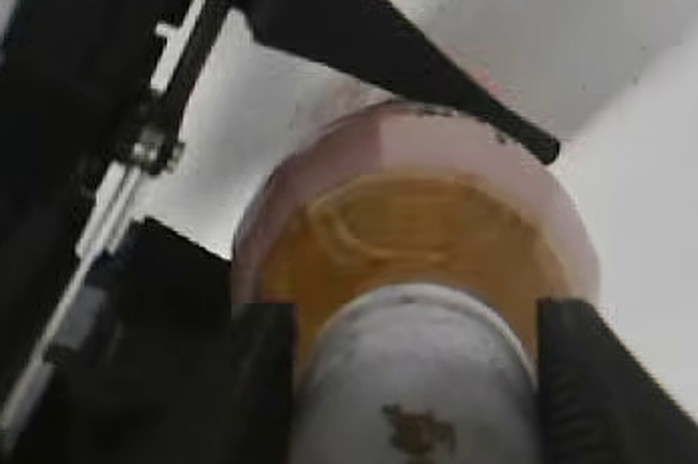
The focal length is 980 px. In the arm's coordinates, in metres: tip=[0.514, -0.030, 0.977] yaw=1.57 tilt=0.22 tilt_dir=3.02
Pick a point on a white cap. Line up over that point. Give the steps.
White cap: at (415, 440)
Where the gripper would land: (419, 377)
Gap right in the image ~ -0.001 m
Gap up in the image ~ 0.000 m
Image right, in the arm's axes = (cos(yaw), sin(yaw)) = (cos(1.57), sin(1.57)) = (0.001, 1.000)
Image up, in the arm's axes = (-sin(yaw), cos(yaw)) = (-1.000, 0.001)
Move = gap right * image right + gap up * image up = -0.001 * (0.001, 1.000) + 0.000 * (-1.000, 0.001) = (0.000, -0.001) m
Goal = tip + move = (0.514, -0.030) + (0.000, -0.001) = (0.514, -0.031) m
Length of the move = sqrt(0.000**2 + (-0.001)**2) = 0.001 m
Lined up before the move (within 0.02 m)? 0.001 < 0.02, so yes
